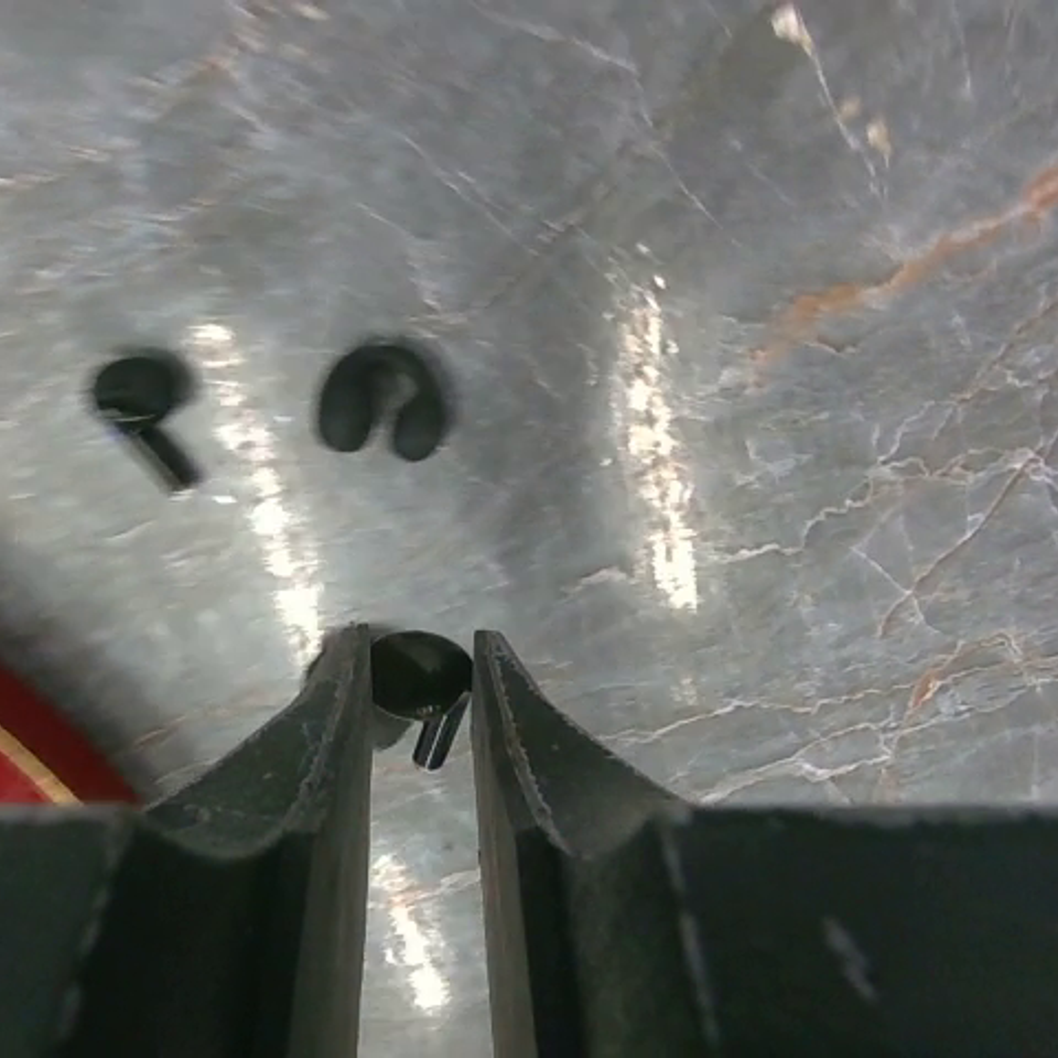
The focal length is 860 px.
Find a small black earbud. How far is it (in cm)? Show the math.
Pixel: (375, 373)
Opposite edges: (322, 390), (447, 405)
Size in pixels = √((447 - 322)² + (405 - 390)²) = 126 px
True size ≈ 2.5 cm
Depth = focal length × true size / size in pixels = 860 × 2.5 / 126 = 17.1 cm
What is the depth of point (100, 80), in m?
0.163
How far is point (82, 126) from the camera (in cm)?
16.7
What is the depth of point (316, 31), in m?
0.157
